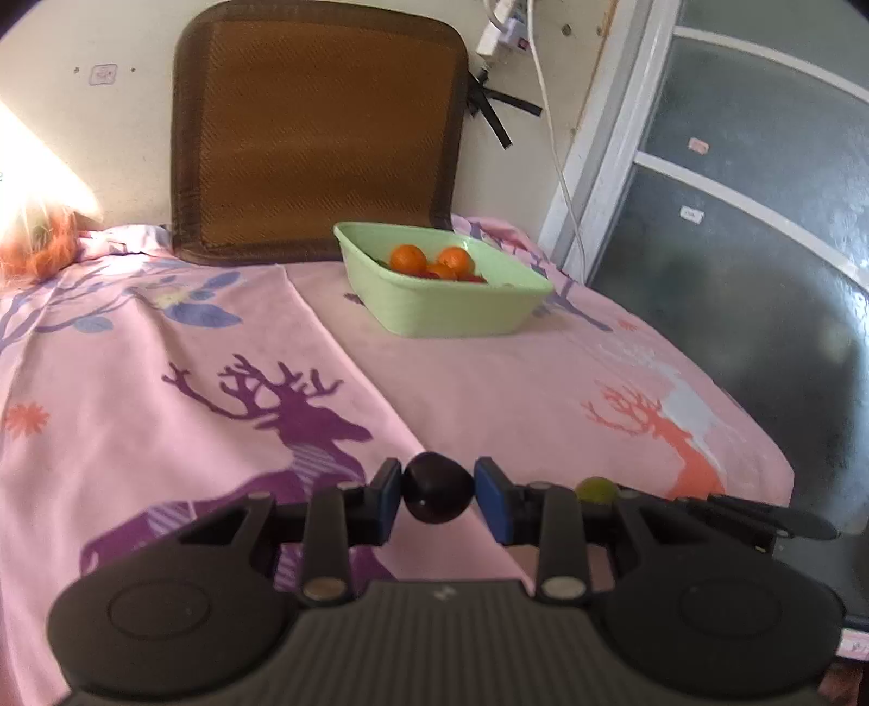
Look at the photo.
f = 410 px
1. Would a 0.01 m slot accommodate the dark purple fruit widthwise? Reply YES or NO.
NO
2. How far does the camera sit from the dark purple fruit?
Approximately 0.141 m
3. Calculate the distance from the dark purple fruit at (435, 486) to the pink cloth at (122, 445).
Approximately 0.157 m
